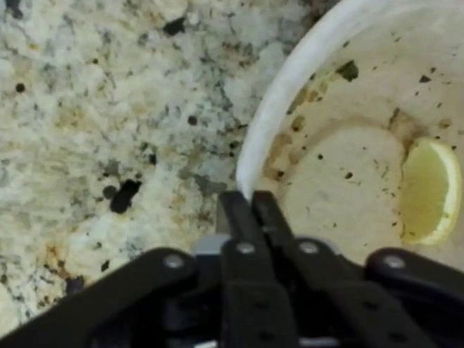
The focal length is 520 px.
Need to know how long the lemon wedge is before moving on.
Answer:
Maybe 4.9 cm.
